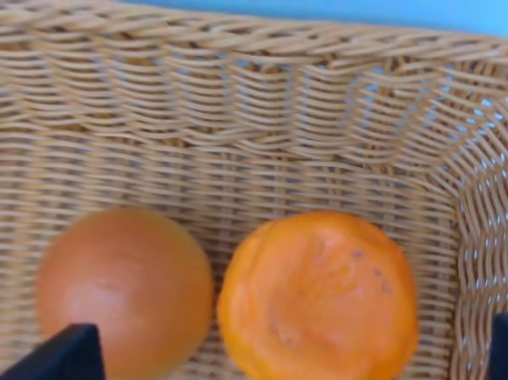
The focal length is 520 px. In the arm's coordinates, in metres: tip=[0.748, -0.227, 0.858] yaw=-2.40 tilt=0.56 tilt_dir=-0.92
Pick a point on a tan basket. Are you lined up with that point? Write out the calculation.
Tan basket: pixel (262, 104)
Spot straight below the gripper: (278, 330)
Gap right in the picture ≈ -0.005 m
Gap up in the picture ≈ 0.095 m
Picture right, in the arm's axes = (cos(yaw), sin(yaw)) = (cos(-2.40), sin(-2.40)) = (-0.737, -0.675)
Picture up, in the arm's axes = (-sin(yaw), cos(yaw)) = (0.675, -0.737)
Move = gap right × picture right + gap up × picture up = -0.005 × (-0.737, -0.675) + 0.095 × (0.675, -0.737) = (0.068, -0.067) m
New position = tip + move = (0.748, -0.227) + (0.068, -0.067) = (0.816, -0.294) m
Length of the move = √(0.068² + (-0.067)²) = 0.095 m
Lined up (within 0.02 m)? 0.095 ≥ 0.02, so no
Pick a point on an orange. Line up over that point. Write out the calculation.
Orange: pixel (318, 304)
Spot straight below the gripper: (278, 330)
Gap right in the picture ≈ 0.014 m
Gap up in the picture ≈ 0.009 m
Picture right, in the arm's axes = (cos(yaw), sin(yaw)) = (cos(-2.40), sin(-2.40)) = (-0.737, -0.675)
Picture up, in the arm's axes = (-sin(yaw), cos(yaw)) = (0.675, -0.737)
Move = gap right × picture right + gap up × picture up = 0.014 × (-0.737, -0.675) + 0.009 × (0.675, -0.737) = (-0.004, -0.016) m
New position = tip + move = (0.748, -0.227) + (-0.004, -0.016) = (0.744, -0.243) m
Length of the move = √((-0.004)² + (-0.016)²) = 0.016 m
Lined up already (within 0.02 m)? 0.016 < 0.02, so yes
